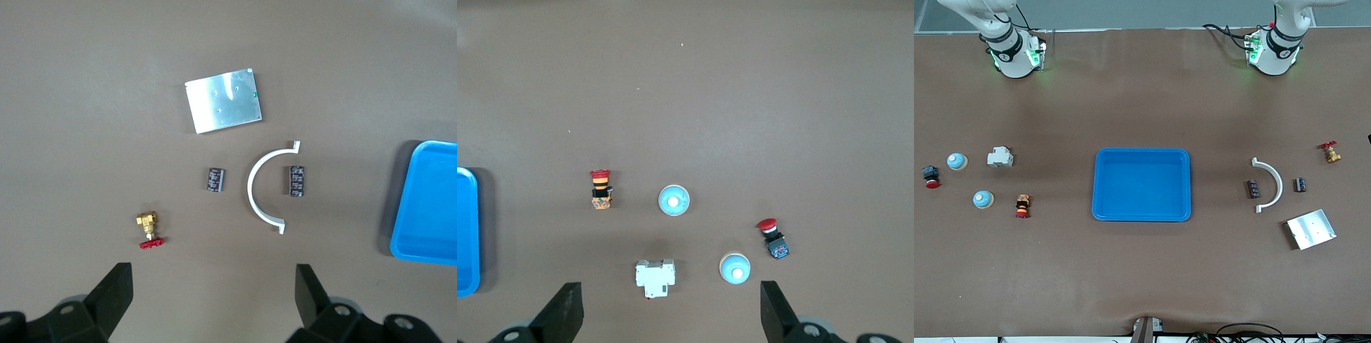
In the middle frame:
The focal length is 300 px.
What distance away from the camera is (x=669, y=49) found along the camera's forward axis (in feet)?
2.046

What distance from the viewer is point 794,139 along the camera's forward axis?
0.626 metres

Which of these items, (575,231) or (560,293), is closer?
(560,293)

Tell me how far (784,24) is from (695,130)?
0.284 m

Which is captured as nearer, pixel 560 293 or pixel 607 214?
pixel 560 293

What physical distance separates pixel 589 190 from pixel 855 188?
55.7cm

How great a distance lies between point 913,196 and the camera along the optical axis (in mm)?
625

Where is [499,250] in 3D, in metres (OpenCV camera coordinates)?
(-0.394, 0.168, 0.642)

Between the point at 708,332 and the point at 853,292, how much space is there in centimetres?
32.4

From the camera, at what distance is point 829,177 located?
627 millimetres

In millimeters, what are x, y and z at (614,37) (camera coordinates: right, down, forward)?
(-144, -274, 624)

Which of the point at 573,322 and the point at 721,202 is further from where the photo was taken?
the point at 721,202

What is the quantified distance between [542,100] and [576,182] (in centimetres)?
18.6

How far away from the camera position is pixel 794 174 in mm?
628

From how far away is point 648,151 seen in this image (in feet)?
2.072

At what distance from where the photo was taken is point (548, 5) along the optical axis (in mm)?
624

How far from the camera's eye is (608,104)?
629mm

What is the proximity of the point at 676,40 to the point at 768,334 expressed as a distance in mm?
601

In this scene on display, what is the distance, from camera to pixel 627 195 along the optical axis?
0.635m

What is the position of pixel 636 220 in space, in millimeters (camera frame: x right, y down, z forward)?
(-103, 104, 637)

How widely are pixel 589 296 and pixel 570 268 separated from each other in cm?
7.2
